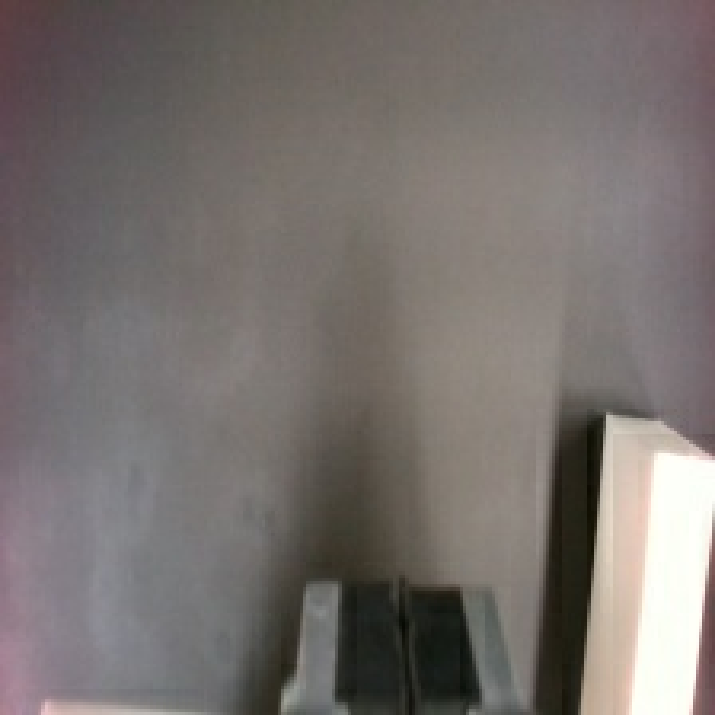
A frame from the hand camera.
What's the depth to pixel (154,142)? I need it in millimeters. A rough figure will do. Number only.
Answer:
169
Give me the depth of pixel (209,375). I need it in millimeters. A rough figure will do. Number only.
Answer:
176
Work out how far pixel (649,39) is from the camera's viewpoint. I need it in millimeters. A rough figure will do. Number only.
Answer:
173
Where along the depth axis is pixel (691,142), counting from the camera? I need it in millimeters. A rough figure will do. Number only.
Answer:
176
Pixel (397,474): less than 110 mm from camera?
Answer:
No.
